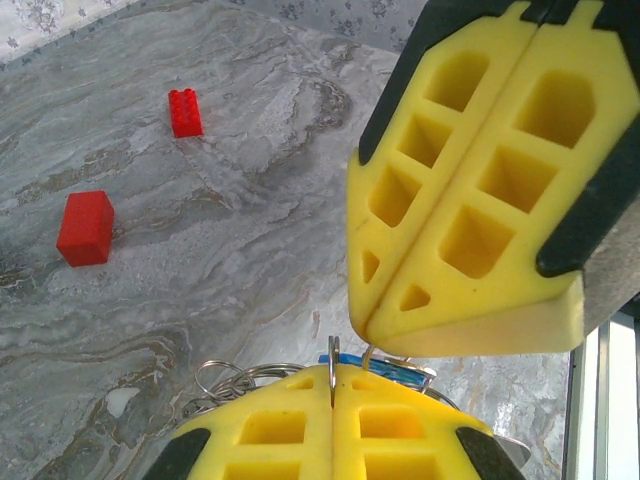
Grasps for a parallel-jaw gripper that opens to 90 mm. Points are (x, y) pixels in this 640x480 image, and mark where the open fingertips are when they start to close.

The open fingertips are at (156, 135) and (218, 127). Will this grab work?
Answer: Yes

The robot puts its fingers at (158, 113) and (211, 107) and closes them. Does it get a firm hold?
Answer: Yes

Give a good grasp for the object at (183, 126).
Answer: [[163, 119], [208, 114]]

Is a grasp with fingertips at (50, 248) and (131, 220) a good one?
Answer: Yes

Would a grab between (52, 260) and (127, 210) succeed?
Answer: Yes

